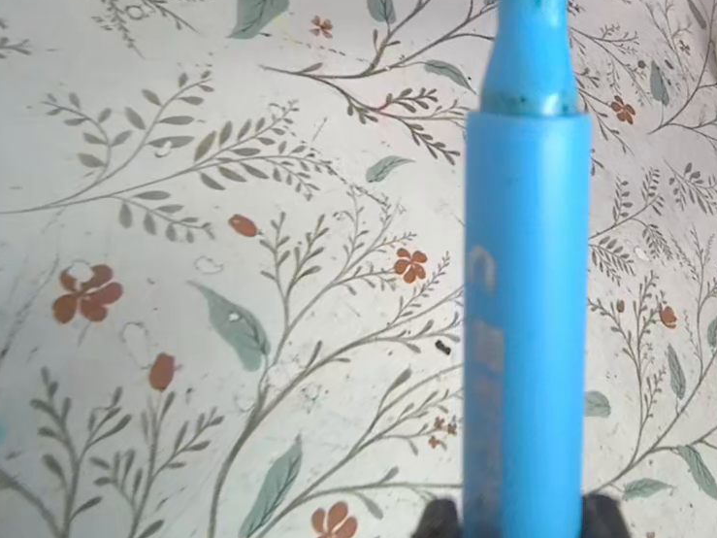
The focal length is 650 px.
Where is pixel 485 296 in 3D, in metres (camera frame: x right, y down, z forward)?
(0.013, 0.003, 0.068)

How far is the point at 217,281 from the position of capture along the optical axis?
229 millimetres

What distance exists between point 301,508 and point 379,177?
11.3cm

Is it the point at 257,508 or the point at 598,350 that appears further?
the point at 598,350

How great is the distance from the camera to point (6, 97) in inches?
8.76

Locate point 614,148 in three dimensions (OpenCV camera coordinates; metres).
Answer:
(0.139, -0.061, 0.334)

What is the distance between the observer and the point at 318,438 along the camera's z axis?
22.6 centimetres

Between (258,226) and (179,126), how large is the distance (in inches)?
1.62

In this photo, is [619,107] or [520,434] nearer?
[520,434]

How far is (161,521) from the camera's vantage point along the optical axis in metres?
0.204

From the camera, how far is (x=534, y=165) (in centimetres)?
6.3

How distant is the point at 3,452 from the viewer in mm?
196

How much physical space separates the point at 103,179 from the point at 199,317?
0.162 feet

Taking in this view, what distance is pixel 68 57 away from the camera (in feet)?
0.766

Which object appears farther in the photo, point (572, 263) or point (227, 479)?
point (227, 479)

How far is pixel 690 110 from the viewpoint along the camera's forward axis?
38.0 centimetres

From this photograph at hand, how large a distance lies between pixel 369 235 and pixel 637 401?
5.53 inches

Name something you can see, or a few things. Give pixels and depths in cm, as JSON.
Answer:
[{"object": "uncapped blue pen", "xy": [525, 290], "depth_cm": 6.6}]
